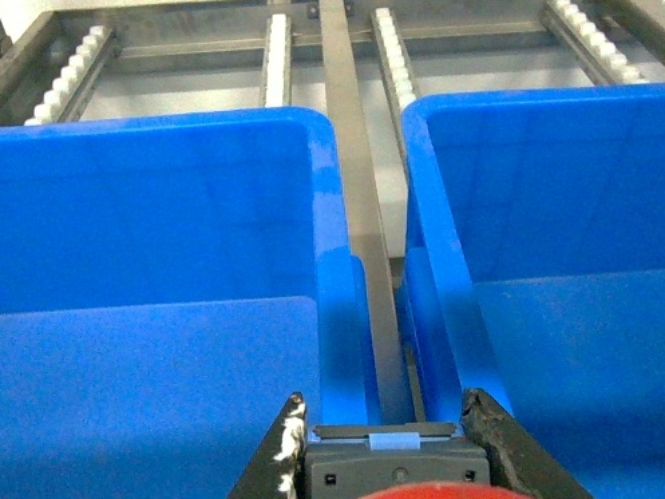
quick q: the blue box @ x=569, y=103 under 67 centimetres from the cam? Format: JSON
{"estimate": true}
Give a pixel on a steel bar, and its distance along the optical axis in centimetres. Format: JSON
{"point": [363, 224], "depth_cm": 44.6}
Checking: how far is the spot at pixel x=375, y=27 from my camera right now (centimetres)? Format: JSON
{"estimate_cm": 85.3}
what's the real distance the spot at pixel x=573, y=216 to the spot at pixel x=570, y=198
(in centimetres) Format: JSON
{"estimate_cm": 1.7}
